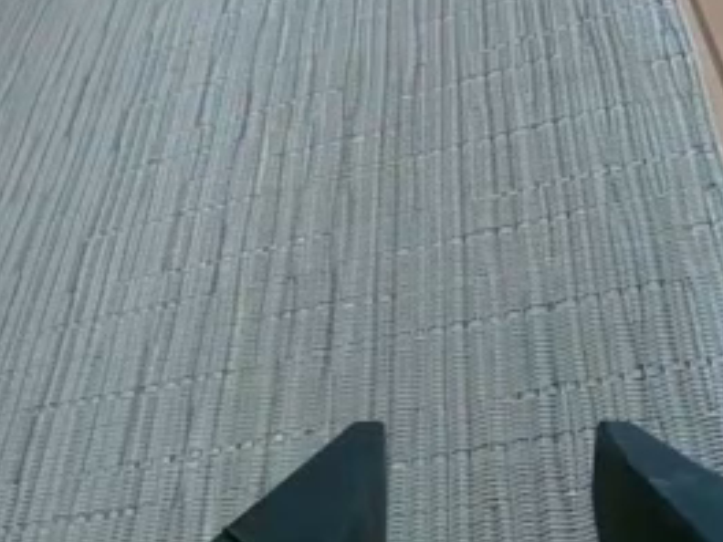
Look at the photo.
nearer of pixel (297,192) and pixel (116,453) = pixel (116,453)
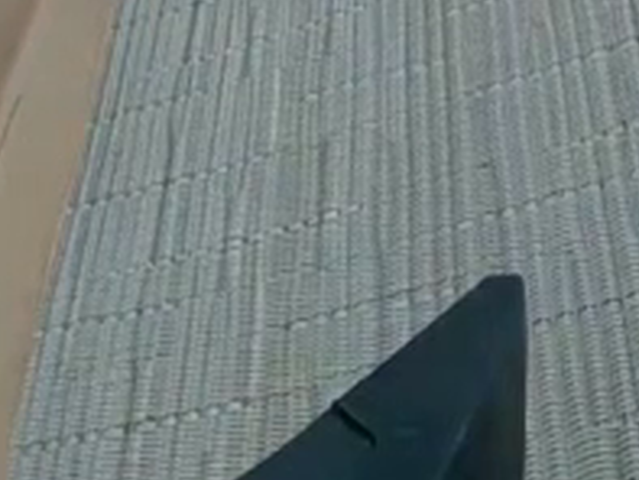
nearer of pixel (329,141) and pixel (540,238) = pixel (540,238)
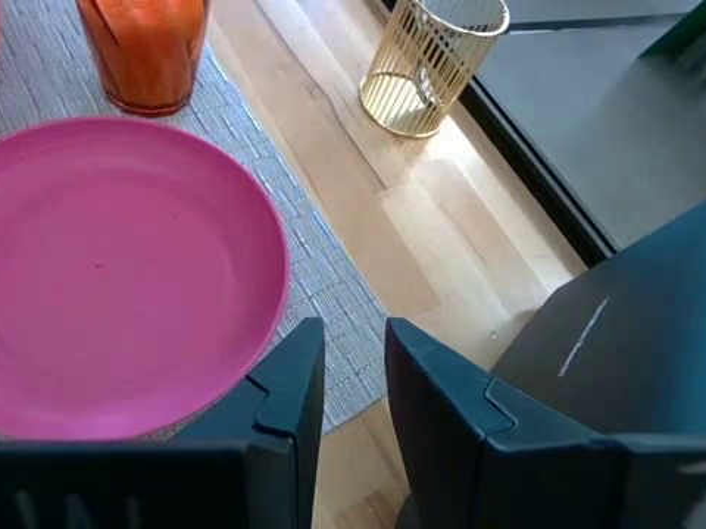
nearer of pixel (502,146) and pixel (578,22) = pixel (502,146)
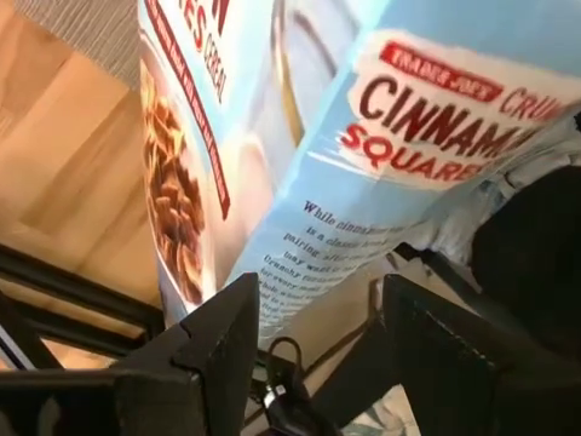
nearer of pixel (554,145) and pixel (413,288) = pixel (413,288)
